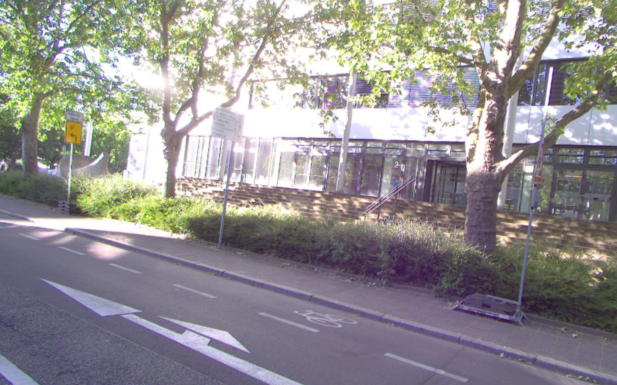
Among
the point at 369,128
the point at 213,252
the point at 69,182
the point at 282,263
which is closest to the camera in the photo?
the point at 282,263

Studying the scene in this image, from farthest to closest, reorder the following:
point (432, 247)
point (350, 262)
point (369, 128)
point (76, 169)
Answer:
point (369, 128) > point (76, 169) > point (350, 262) > point (432, 247)

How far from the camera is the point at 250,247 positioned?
1119 centimetres

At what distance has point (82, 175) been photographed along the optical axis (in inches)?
740

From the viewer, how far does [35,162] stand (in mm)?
20675

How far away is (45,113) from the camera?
24368 millimetres

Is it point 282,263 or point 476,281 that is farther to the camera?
point 282,263

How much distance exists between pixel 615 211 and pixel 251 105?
22.3m

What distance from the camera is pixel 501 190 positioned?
842cm

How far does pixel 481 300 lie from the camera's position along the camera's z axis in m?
7.04

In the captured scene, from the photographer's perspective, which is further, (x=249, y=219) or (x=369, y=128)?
(x=369, y=128)

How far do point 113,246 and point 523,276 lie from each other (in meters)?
9.30

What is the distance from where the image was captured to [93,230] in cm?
1280

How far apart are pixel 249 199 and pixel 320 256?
1201cm

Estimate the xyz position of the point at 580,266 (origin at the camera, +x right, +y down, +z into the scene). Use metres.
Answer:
(5.33, 1.38, 7.91)

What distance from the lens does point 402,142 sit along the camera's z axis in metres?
23.1

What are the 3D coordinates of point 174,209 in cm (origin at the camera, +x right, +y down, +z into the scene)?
(-415, 54, 1388)

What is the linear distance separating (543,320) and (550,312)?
275 mm

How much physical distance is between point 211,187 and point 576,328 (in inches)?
798

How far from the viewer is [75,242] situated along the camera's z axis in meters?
10.7

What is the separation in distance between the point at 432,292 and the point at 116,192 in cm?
1176

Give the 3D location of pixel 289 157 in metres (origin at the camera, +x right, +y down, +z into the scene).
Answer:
(-1.21, -2.22, 28.88)

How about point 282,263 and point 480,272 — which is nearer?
point 480,272
